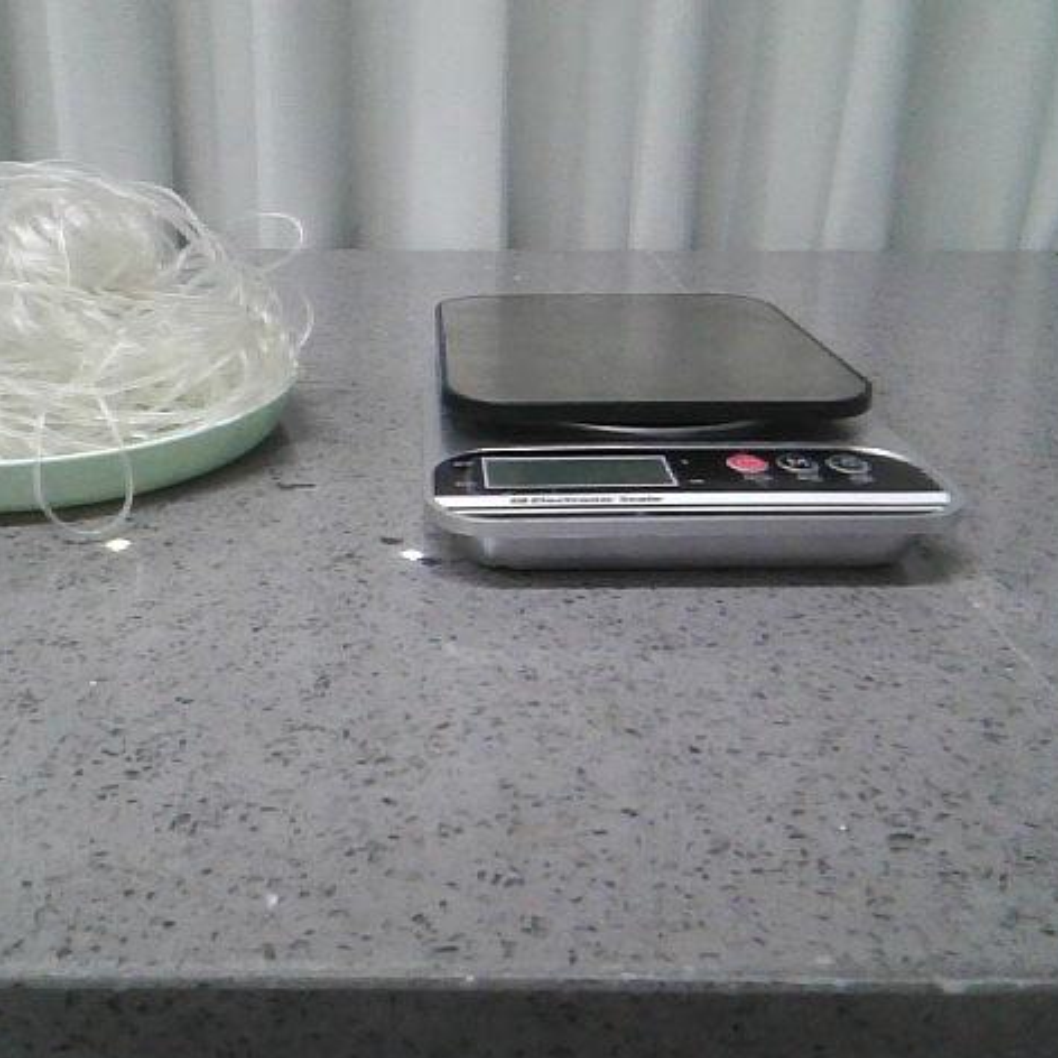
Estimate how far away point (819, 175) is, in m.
0.79
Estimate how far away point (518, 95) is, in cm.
79.0
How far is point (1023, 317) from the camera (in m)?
0.78
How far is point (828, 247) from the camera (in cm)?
76.4
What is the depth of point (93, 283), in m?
0.37
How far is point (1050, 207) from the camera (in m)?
0.75
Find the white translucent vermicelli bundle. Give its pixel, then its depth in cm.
(30, 310), 34.3 cm
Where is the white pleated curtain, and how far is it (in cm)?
(386, 126), 80.4 cm
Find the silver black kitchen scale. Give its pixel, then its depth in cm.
(644, 433), 34.3 cm
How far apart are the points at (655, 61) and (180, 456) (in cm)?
51.9
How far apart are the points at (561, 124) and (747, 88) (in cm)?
13.3
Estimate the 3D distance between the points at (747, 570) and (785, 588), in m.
0.01
